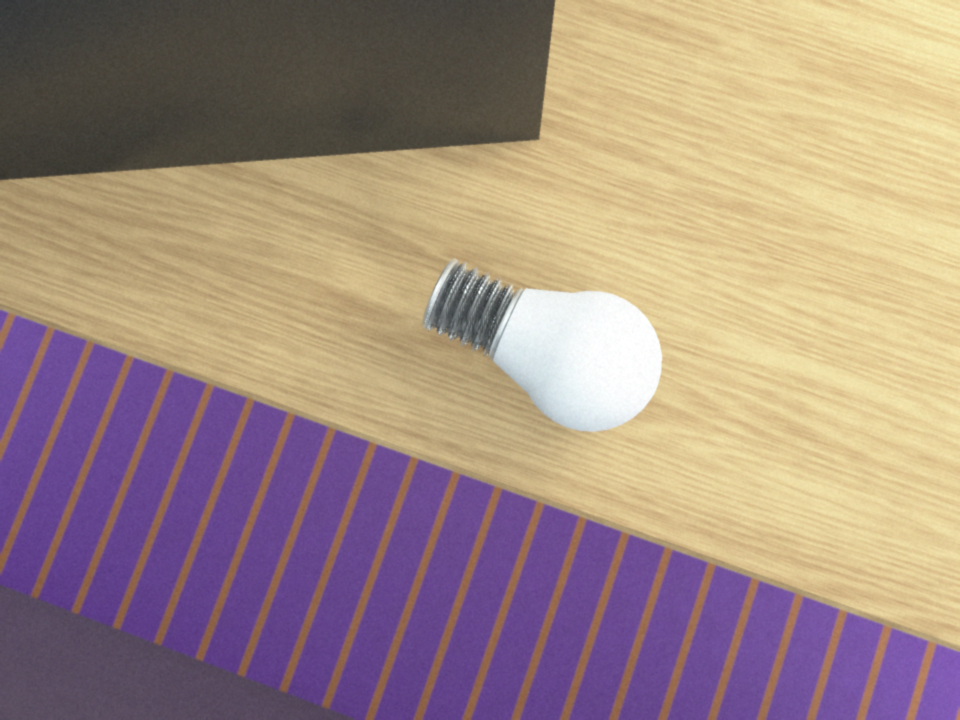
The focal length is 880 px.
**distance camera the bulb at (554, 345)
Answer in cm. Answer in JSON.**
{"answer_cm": 26.8}

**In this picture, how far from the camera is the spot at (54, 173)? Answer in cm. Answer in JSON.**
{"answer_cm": 31.9}

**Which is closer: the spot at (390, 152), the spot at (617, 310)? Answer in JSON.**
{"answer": "spot at (617, 310)"}

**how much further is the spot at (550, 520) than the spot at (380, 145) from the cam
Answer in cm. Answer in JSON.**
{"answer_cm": 78.3}

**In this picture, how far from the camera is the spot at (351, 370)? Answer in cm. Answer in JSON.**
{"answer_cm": 31.1}

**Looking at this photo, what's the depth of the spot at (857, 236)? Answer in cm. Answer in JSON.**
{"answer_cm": 31.2}

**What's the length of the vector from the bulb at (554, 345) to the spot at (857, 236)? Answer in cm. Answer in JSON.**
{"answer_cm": 12.5}

